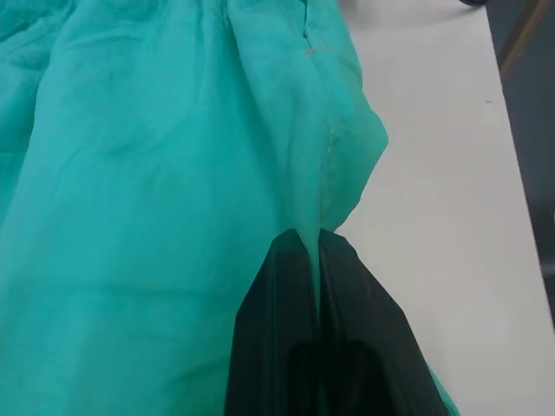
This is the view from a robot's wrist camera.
Q: How far do you reckon the cloth near (173, 173) is from the spot at pixel (183, 61)?
A: About 2.5 inches.
Q: Compute the depth of the spot at pixel (106, 198) in camera coordinates.
A: About 5.2 inches.
Q: does the camera sit more than 4 inches from the spot at pixel (120, 97)
Return a boolean.
A: True
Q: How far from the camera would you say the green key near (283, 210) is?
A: I can't find the green key in this picture.
